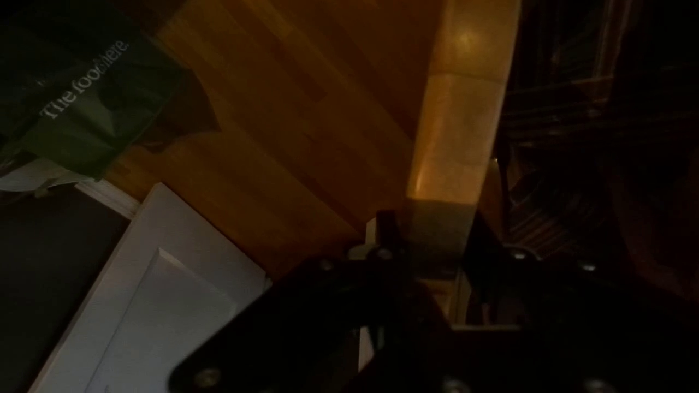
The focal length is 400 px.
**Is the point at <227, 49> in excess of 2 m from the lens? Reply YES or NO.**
NO

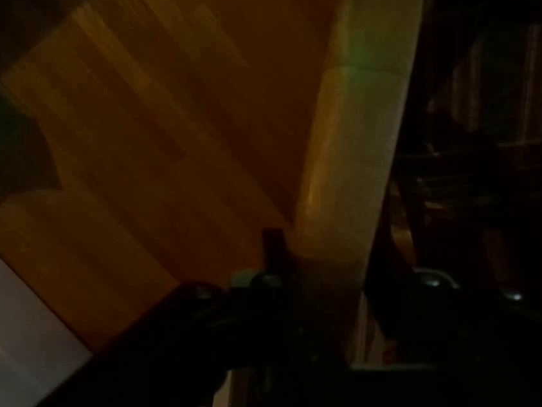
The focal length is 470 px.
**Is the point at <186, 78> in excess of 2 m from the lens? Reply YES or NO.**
NO

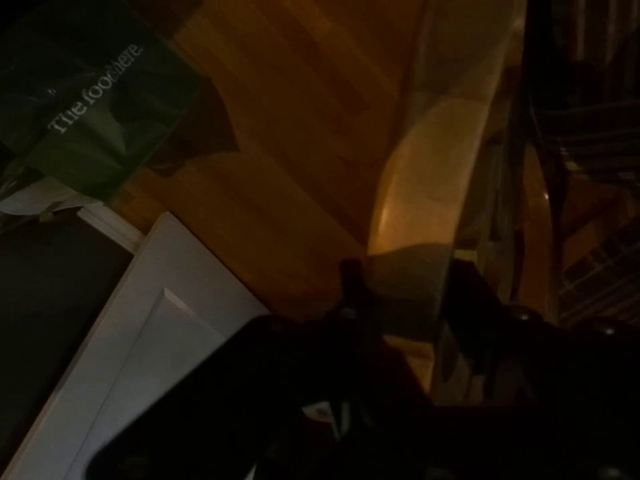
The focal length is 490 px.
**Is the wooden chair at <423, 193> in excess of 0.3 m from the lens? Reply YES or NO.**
NO

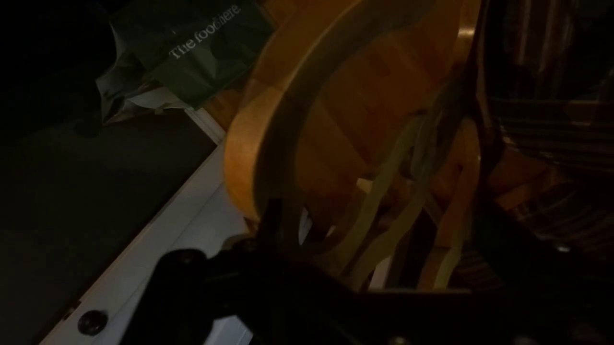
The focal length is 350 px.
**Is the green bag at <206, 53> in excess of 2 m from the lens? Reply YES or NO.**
NO

